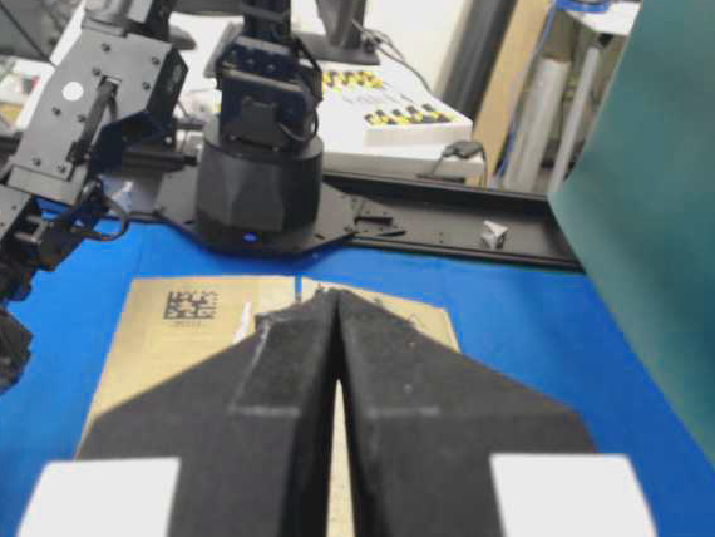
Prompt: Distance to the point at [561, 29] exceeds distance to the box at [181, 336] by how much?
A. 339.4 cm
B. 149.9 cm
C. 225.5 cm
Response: C. 225.5 cm

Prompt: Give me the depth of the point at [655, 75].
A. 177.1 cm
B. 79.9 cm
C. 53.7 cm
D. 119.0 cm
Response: B. 79.9 cm

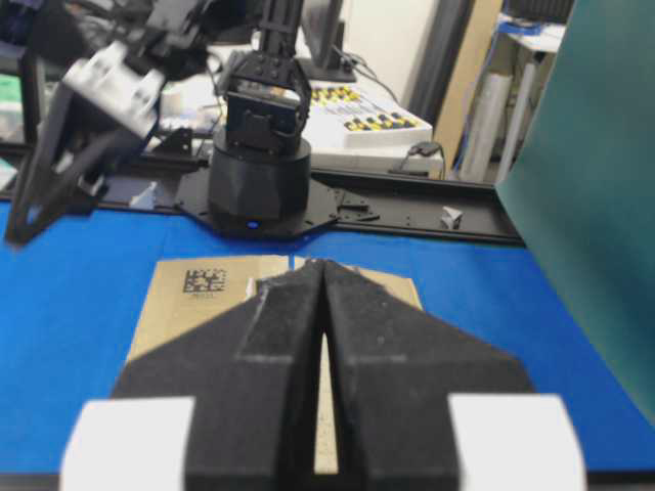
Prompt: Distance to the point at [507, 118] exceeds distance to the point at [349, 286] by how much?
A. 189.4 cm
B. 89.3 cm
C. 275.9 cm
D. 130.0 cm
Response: C. 275.9 cm

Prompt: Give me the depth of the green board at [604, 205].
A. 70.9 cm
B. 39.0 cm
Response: A. 70.9 cm

